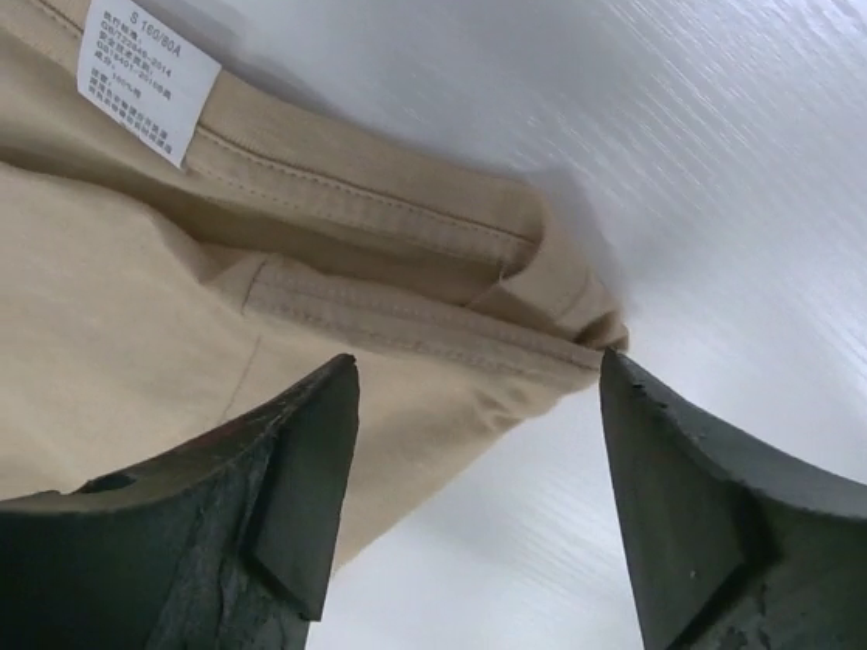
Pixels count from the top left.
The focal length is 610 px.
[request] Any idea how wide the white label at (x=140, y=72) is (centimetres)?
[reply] 3.1
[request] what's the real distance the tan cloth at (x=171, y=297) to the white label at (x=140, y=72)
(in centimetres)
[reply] 6.6
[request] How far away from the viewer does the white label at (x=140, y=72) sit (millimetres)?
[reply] 137
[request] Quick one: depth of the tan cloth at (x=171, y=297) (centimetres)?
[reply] 17.6
